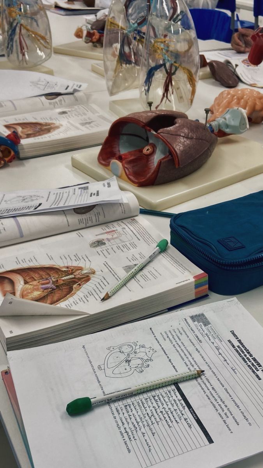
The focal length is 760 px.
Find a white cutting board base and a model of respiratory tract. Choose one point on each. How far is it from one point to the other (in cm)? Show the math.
White cutting board base: at (79, 50), depth ≈ 252.1 cm
Model of respiratory tract: at (163, 145), depth ≈ 169.3 cm
Difference in the image plane ≈ 47.8 cm
Depth difference = 252.1 − 169.3 = 82.8 cm
Distance = √(difference in the image plane² + depth difference²) = √(47.8² + 82.8²) = 95.6 cm
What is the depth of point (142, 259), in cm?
146.0
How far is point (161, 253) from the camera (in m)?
1.47
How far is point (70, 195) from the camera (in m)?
1.59
